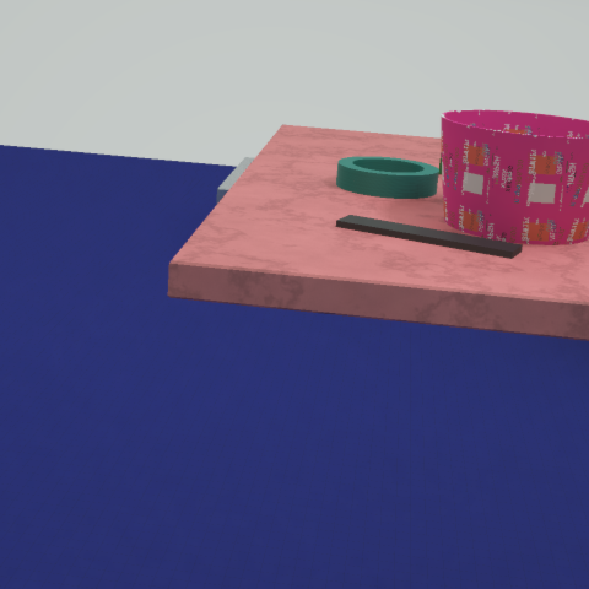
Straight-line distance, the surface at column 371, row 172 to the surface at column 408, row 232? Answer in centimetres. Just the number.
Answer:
18
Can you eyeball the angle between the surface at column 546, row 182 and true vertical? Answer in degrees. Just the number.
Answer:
8
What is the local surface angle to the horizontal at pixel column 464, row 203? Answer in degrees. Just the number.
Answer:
81
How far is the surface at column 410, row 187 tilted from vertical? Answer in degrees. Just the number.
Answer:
0
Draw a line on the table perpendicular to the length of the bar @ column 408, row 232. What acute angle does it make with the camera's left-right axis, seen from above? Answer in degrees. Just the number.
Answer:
65
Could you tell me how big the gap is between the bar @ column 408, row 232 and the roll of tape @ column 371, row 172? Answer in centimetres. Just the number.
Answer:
12
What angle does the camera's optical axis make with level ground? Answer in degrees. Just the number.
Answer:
17
